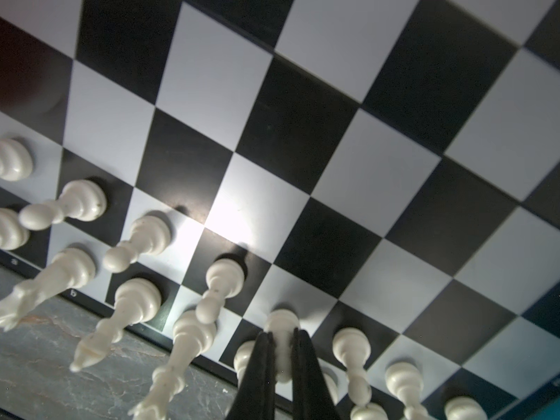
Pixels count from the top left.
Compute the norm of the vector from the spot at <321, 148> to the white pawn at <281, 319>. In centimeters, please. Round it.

7

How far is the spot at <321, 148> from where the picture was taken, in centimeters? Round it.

8

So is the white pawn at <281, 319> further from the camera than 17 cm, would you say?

nope

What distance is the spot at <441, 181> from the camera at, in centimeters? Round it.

8

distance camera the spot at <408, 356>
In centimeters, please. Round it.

11

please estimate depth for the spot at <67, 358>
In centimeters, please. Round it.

16

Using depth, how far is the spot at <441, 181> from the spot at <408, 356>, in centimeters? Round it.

7

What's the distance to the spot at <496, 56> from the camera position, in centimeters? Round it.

7

